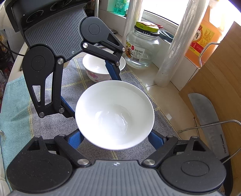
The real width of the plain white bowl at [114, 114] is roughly 10.0 cm.
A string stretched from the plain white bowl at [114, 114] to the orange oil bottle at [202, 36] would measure 30.5 cm.
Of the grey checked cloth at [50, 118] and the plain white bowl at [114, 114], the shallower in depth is the plain white bowl.
